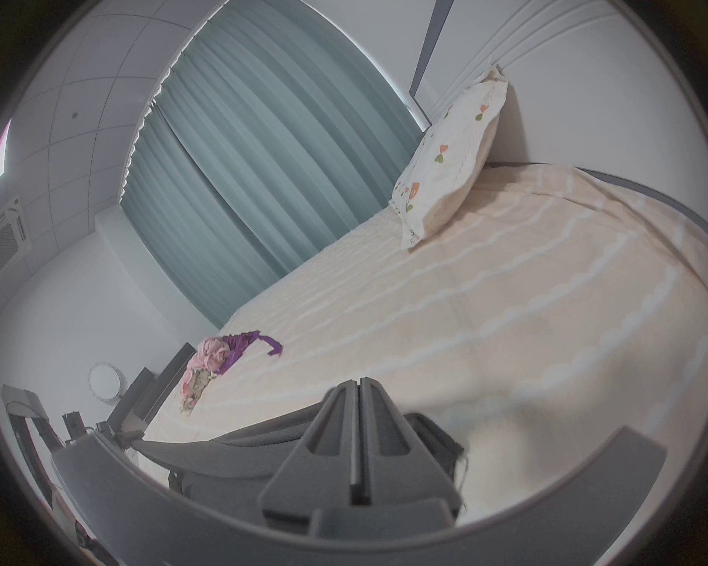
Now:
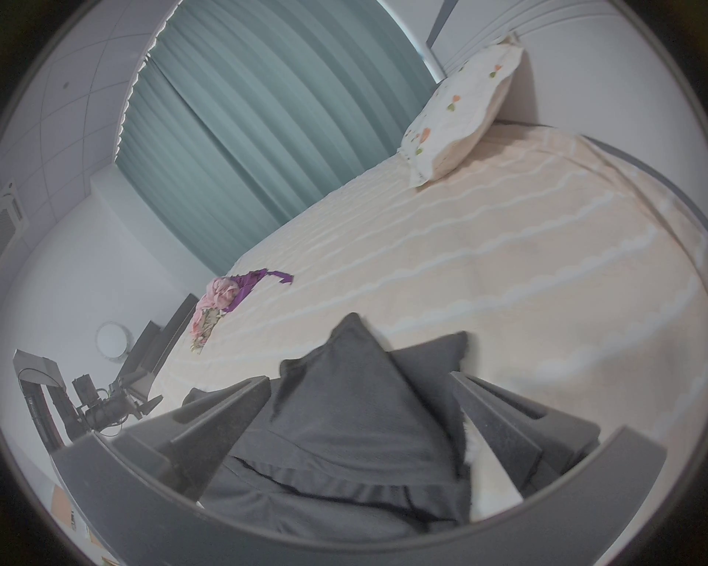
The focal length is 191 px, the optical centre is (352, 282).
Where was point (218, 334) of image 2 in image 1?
[207, 399]
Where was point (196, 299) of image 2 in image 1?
[191, 350]
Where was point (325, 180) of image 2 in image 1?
[319, 235]
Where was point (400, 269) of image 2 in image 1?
[392, 355]
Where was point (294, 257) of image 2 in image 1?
[285, 321]
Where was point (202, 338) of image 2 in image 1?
[192, 400]
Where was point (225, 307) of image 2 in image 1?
[215, 369]
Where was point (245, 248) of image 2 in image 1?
[243, 300]
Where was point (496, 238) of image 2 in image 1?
[501, 316]
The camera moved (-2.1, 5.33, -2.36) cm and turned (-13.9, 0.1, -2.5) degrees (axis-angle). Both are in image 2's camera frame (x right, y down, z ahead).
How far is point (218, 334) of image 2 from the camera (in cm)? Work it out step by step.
Match in image 1: (207, 399)
Lens distortion: too large to triangulate
Depth by eye: about 55.7 cm
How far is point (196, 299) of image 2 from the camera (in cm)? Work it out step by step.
Match in image 1: (191, 350)
Lens distortion: too large to triangulate
Depth by eye: about 219.3 cm
